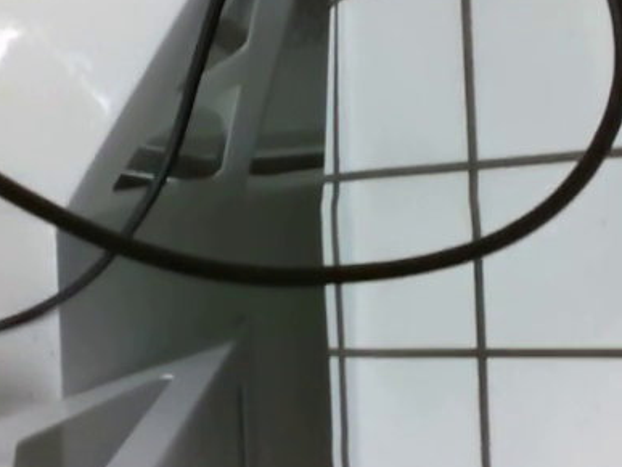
Estimate how far pixel (621, 347) lies from pixel (376, 398) in the physical scene. (in millimetres) Roughly is fine. Leave out the unit.
89

what is distance of pixel (547, 403) to the camera
(in millimetres) Roughly is fine. Leave out the unit.
338

Estimate how far from the lens pixel (412, 297) is. (in millimetres) Roughly is fine. Leave out the unit.
354

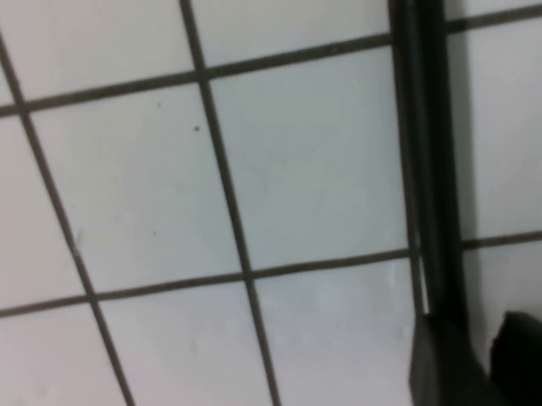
Estimate how far pixel (185, 112) lies from pixel (69, 145) in the physical scene. (in millimetres) Roughly is fine. Leave out the unit.
36

what is distance of pixel (392, 171) to the camera
(in millimetres) Roughly is fine. Leave out the unit.
138

Estimate how far from the lens pixel (146, 306) is. (in millimetres) Roughly is fine. Leave out the unit.
171

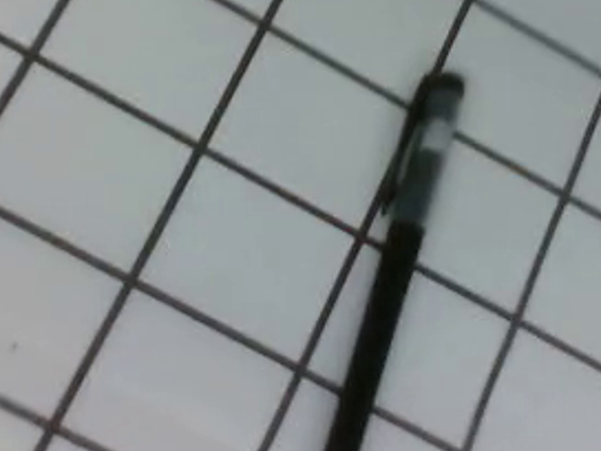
Estimate how far pixel (531, 279) lies from pixel (87, 345) in the physical scene. (in millimetres) Roughly is fine. Leave out the unit.
141

what is distance of pixel (531, 279) to the camera
(in millimetres) Roughly is fine. Leave out the unit.
418

Estimate how far from the lens pixel (341, 308) is. (in millimetres) Roughly is fine. Leave out the unit.
392

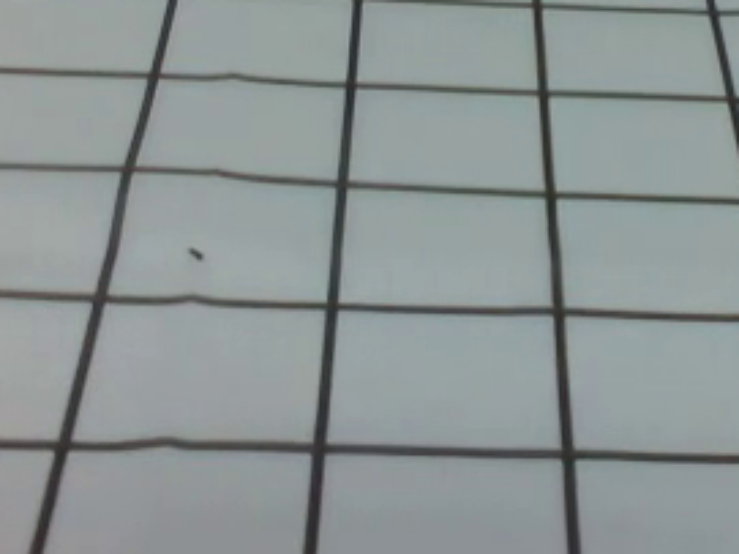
Estimate how far pixel (241, 296) lies from pixel (620, 552) in the physical scene. (in millimetres) Roughly is fine. Leave out the unit.
115

what is distance of pixel (445, 309) to the camera
(in millimetres) Roughly is fine. Leave out the unit.
403

Estimate how far from the lens pixel (107, 361) is. (in millimetres) Roughly is fine. Leave out the unit.
392

